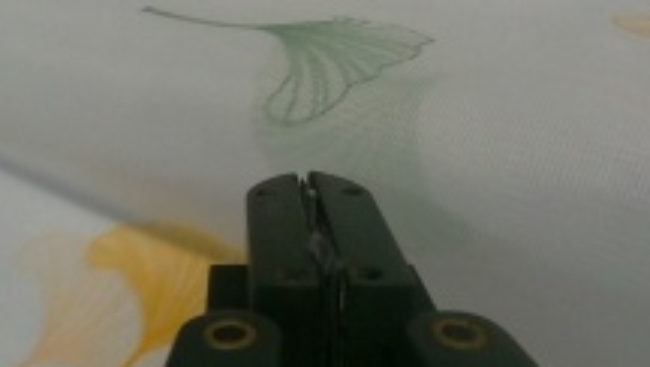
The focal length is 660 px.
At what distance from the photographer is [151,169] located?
17.4cm

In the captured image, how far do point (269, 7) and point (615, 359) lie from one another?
131 mm

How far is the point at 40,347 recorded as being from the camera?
15.0 cm

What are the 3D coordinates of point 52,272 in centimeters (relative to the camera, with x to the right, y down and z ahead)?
(-7.1, 2.3, 16.3)

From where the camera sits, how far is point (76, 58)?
189mm

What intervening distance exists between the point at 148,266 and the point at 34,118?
0.060m

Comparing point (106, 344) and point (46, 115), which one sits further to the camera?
point (46, 115)

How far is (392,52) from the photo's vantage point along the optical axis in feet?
0.608

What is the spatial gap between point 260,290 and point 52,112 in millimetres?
129

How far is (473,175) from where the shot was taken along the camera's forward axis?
16.4 cm

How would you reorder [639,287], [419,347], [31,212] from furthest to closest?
[31,212] → [639,287] → [419,347]

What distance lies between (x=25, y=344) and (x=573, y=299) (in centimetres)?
12.7

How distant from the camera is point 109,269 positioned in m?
0.163

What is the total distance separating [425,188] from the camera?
0.544 ft

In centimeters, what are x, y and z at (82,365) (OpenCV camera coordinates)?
(-5.6, 4.2, 14.5)

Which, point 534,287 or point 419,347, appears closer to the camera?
point 419,347

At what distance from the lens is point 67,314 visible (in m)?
0.156
